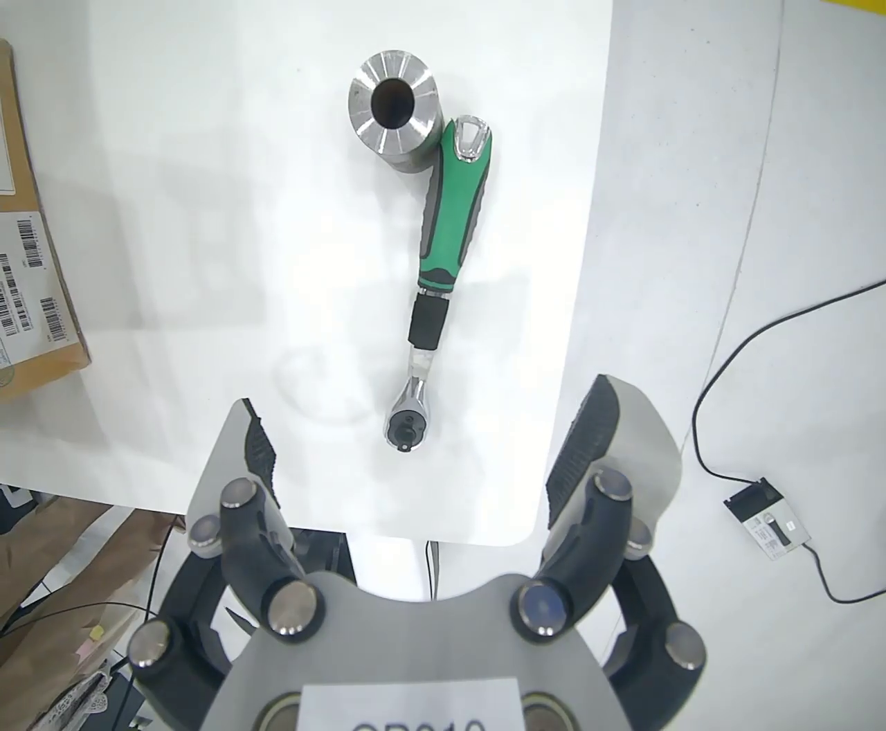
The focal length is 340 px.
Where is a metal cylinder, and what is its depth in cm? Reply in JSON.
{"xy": [397, 111], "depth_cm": 14.1}
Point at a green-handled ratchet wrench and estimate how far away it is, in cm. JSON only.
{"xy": [444, 227], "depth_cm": 18.0}
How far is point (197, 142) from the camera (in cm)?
19.1
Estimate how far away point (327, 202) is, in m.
0.200
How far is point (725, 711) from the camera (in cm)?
126.4
